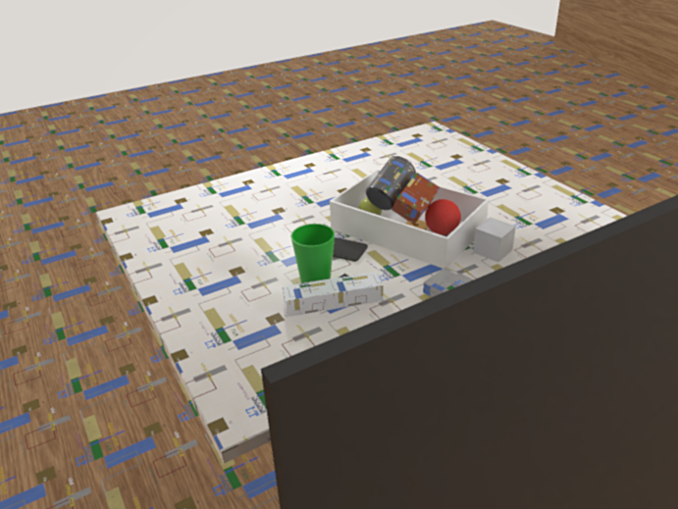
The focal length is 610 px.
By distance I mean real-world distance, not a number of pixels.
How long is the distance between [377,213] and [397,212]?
81 millimetres

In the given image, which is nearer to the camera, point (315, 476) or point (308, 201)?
point (315, 476)

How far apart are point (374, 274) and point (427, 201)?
0.225 metres

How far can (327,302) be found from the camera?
1.176 metres

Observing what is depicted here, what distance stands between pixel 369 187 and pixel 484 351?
0.768 m

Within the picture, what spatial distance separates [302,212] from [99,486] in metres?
1.144

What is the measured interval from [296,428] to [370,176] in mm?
1030

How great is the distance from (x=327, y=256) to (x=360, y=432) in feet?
2.071

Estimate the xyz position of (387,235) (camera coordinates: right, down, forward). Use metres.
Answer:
(0.105, -0.041, 1.342)

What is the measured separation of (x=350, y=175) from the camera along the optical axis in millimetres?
1673

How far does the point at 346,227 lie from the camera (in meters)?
1.403

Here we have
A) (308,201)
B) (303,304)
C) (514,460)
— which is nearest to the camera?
(514,460)

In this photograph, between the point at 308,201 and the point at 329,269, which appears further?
the point at 308,201

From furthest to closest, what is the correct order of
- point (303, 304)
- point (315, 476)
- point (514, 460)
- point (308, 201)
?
point (308, 201)
point (303, 304)
point (514, 460)
point (315, 476)

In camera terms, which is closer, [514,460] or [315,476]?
[315,476]

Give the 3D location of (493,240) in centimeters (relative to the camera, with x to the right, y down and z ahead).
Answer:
(32.4, -2.9, 128.5)

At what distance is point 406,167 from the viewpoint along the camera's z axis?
1.373 m

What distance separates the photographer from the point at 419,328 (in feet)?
1.847

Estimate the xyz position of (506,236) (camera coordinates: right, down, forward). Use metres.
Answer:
(0.353, -0.037, 1.286)

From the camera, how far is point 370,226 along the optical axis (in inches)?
53.45

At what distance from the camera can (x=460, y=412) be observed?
67.0 cm

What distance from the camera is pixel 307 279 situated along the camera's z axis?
122.6 cm

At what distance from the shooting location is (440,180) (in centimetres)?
162.6
